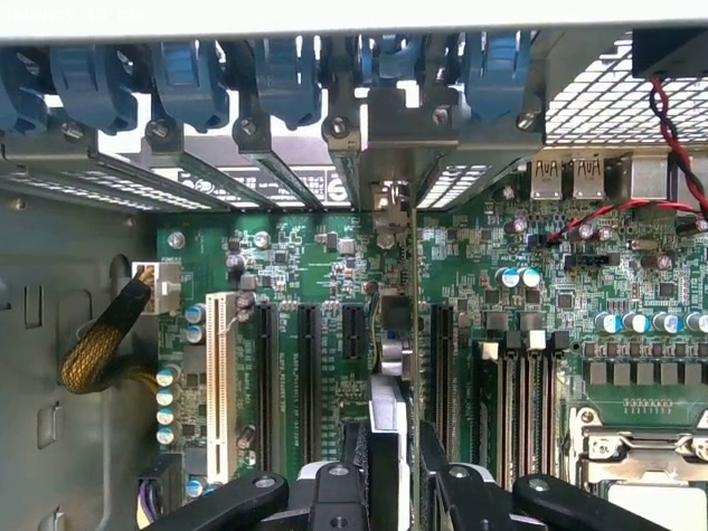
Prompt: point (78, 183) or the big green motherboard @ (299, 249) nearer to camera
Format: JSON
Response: {"result": "point (78, 183)"}

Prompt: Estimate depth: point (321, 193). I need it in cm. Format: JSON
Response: {"result_cm": 20.4}

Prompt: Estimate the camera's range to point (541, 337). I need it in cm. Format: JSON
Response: {"result_cm": 18.6}

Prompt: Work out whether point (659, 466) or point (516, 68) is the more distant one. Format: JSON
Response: {"result": "point (659, 466)"}

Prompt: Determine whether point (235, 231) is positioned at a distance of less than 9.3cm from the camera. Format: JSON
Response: {"result": false}

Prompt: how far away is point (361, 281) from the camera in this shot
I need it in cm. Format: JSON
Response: {"result_cm": 20.9}

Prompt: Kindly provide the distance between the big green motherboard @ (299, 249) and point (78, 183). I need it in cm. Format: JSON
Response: {"result_cm": 9.9}

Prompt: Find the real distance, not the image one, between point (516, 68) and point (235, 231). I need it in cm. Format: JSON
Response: {"result_cm": 15.7}

